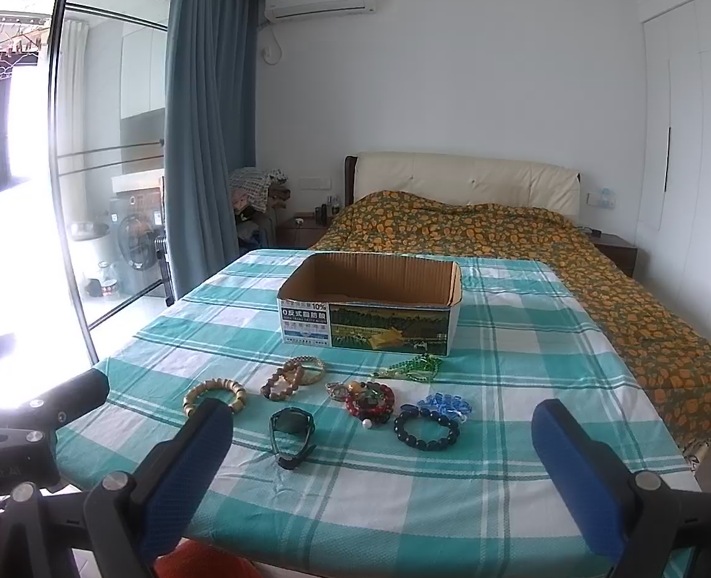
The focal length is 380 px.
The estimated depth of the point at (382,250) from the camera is 6.9 ft.
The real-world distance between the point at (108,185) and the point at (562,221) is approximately 11.5 ft.
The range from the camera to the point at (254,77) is 8.7 ft.
